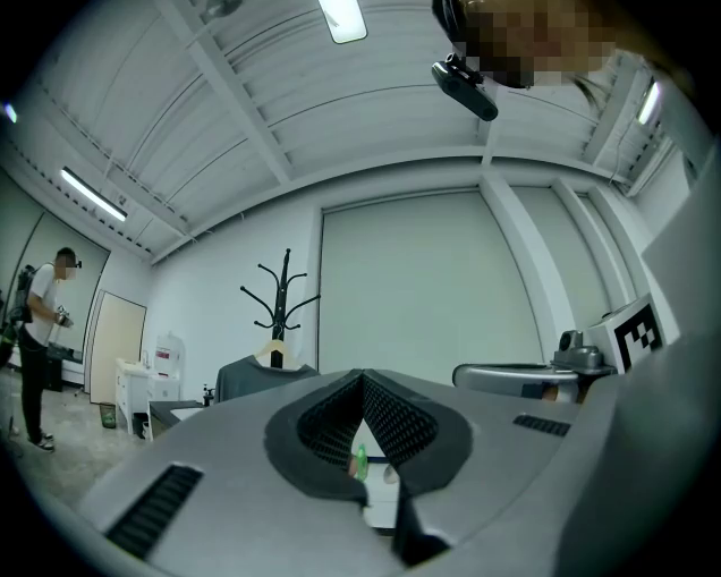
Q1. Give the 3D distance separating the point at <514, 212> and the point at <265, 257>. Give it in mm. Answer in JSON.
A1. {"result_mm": 2139}

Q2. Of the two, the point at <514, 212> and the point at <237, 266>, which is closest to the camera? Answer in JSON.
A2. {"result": "point at <514, 212>"}

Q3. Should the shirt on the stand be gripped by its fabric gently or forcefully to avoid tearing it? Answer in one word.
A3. Gently

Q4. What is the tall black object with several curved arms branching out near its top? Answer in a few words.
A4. A coat rack

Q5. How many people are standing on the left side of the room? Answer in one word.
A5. One

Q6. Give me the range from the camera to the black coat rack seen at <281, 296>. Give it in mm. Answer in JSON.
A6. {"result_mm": 836}

